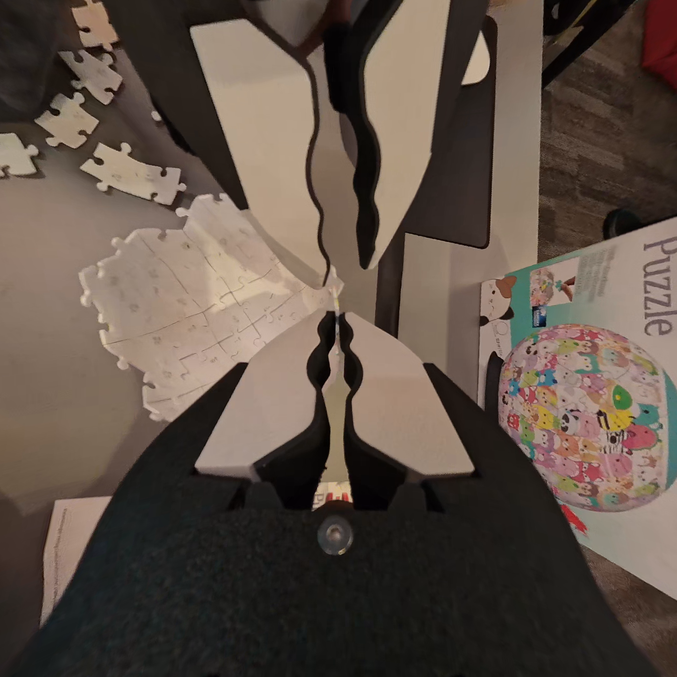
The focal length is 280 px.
depth of the grey mat at 55,256 = 0.190m
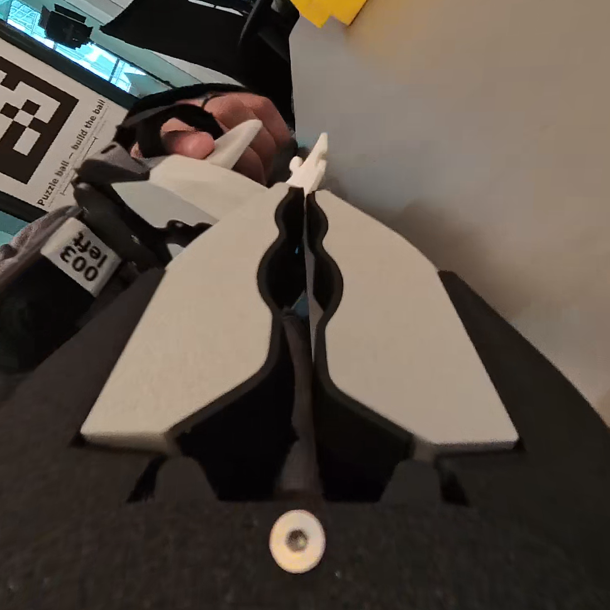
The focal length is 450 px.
depth of the surface at 419,269 = 0.095m
